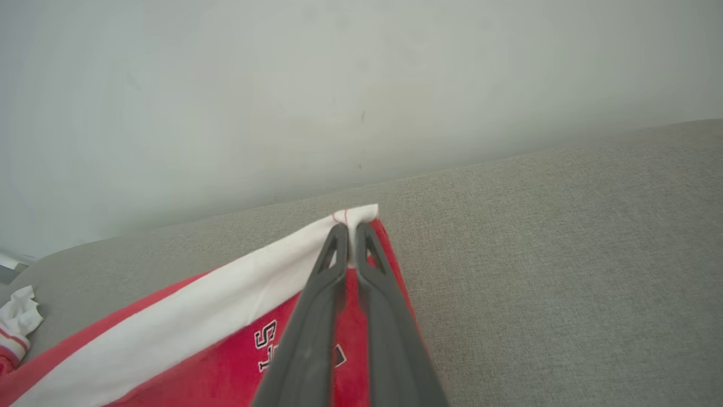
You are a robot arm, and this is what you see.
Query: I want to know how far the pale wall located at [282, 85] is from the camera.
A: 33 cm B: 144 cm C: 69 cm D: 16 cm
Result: A
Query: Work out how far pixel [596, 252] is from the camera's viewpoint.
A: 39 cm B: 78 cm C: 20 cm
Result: C
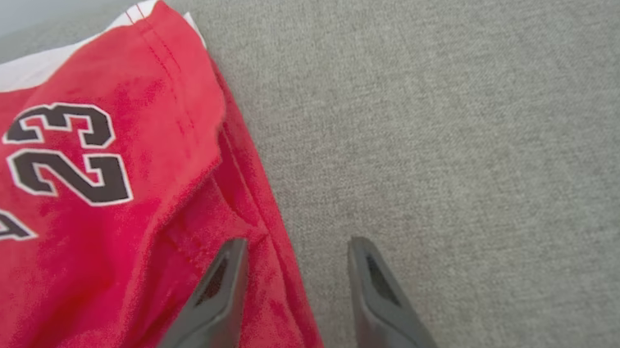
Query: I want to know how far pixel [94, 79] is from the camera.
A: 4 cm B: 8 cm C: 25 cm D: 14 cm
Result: D
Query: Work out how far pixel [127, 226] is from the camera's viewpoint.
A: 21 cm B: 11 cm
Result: B
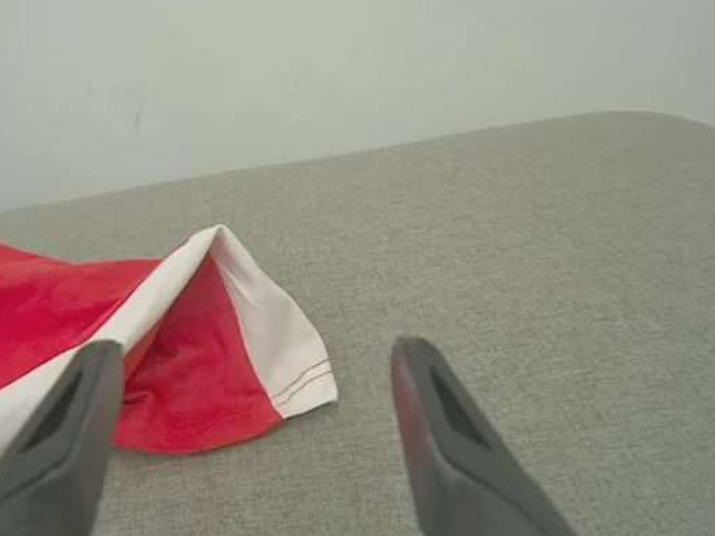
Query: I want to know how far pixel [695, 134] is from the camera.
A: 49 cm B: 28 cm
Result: A
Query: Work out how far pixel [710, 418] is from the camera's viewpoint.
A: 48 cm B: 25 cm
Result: B
